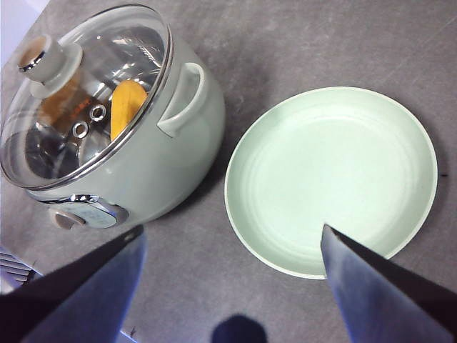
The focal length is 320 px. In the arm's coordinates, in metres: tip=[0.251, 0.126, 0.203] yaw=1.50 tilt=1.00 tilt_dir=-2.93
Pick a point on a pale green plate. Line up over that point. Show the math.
Pale green plate: at (338, 156)
Where the gripper would land: (318, 309)
Error right in the image: about 0.042 m
Error up in the image: about 0.141 m
Image right, in the arm's axes = (cos(yaw), sin(yaw)) = (cos(1.50), sin(1.50)) = (0.071, 0.997)
Image up, in the arm's axes = (-sin(yaw), cos(yaw)) = (-0.997, 0.071)
Move = error right * image right + error up * image up = 0.042 * (0.071, 0.997) + 0.141 * (-0.997, 0.071) = (-0.138, 0.052) m
New position = tip + move = (0.251, 0.126) + (-0.138, 0.052) = (0.113, 0.178) m
Length of the move = sqrt((-0.138)^2 + 0.052^2) = 0.147 m
Already lined up (within 0.02 m)? 0.147 >= 0.02, so no
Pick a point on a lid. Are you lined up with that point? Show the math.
Lid: at (56, 131)
Where the gripper would land: (318, 309)
Error right in the image: about -0.274 m
Error up in the image: about 0.201 m
Image right, in the arm's axes = (cos(yaw), sin(yaw)) = (cos(1.50), sin(1.50)) = (0.071, 0.997)
Image up, in the arm's axes = (-sin(yaw), cos(yaw)) = (-0.997, 0.071)
Move = error right * image right + error up * image up = -0.274 * (0.071, 0.997) + 0.201 * (-0.997, 0.071) = (-0.220, -0.259) m
New position = tip + move = (0.251, 0.126) + (-0.220, -0.259) = (0.031, -0.133) m
Length of the move = sqrt((-0.220)^2 + (-0.259)^2) = 0.340 m
Lined up (within 0.02 m)? 0.340 >= 0.02, so no
